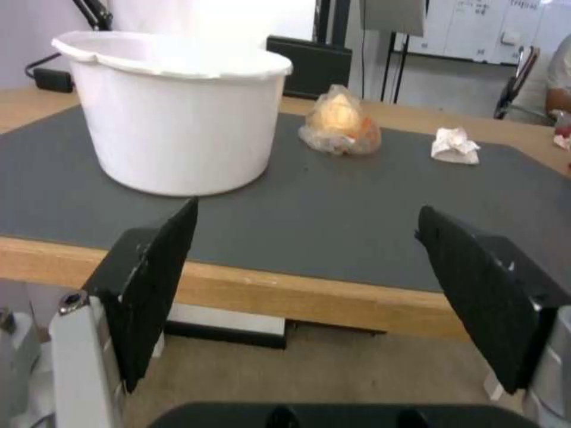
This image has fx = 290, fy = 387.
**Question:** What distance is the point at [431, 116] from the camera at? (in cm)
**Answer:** Looks like 70.5 cm.

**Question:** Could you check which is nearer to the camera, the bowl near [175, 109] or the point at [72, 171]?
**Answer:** It looks like the bowl near [175, 109] is nearer.

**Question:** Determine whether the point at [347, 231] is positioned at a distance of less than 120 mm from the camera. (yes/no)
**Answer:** No

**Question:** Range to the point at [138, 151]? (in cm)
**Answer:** That's 24.1 cm.

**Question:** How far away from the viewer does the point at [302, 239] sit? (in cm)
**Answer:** Roughly 24.8 cm.

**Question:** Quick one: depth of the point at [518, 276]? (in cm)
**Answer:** It's about 7.7 cm away.

